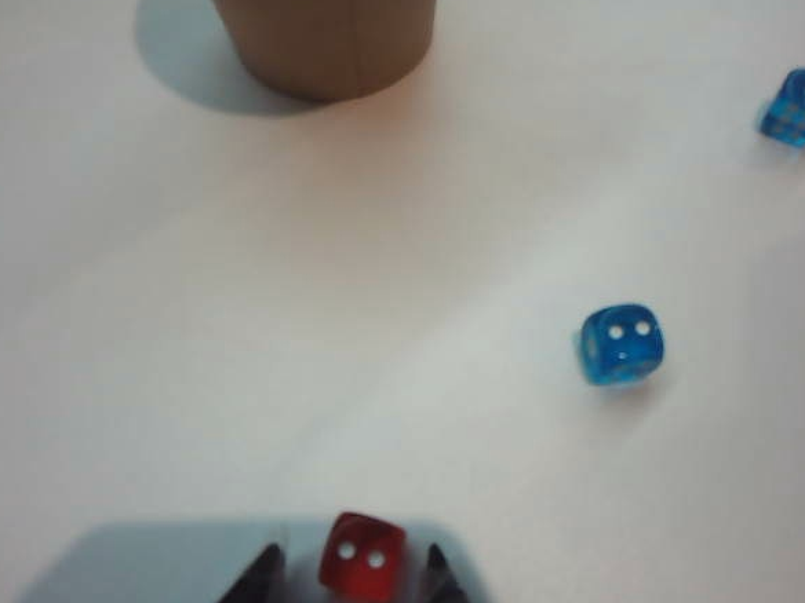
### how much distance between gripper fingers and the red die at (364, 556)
0.3 cm.

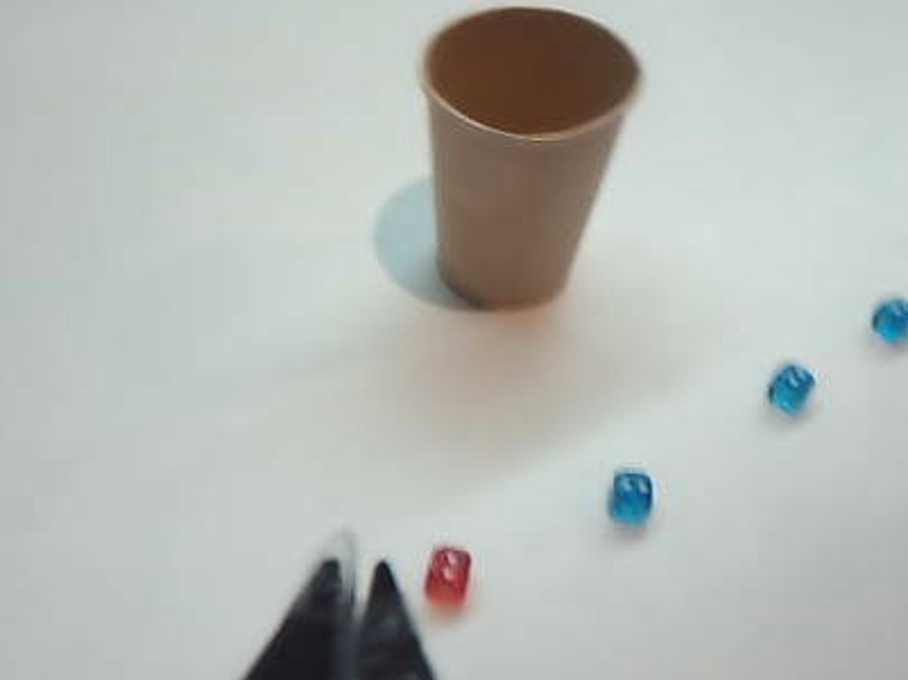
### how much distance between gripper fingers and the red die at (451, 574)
20.4 cm.

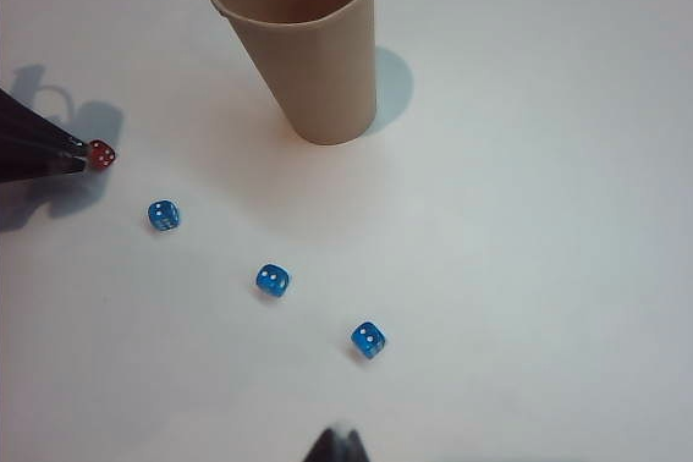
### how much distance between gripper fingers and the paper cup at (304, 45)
18.6 cm.

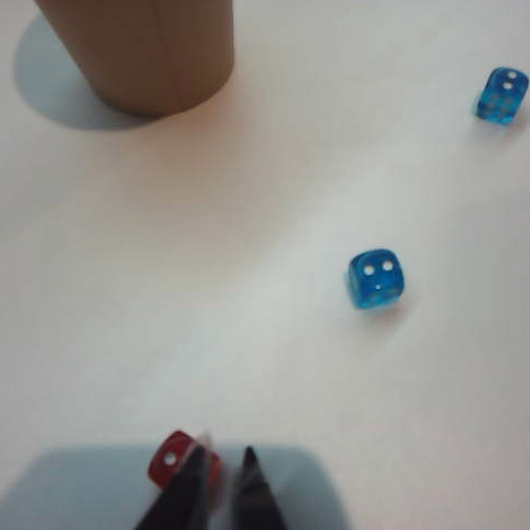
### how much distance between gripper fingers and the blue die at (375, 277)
5.7 cm.

